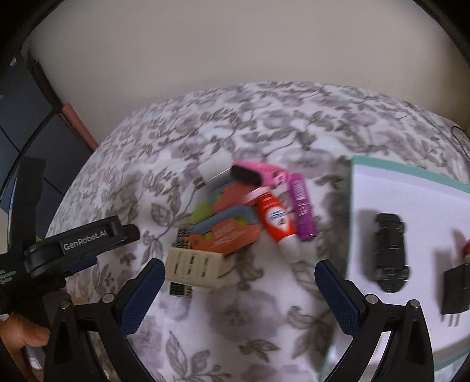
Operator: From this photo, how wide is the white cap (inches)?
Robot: about 0.7 inches
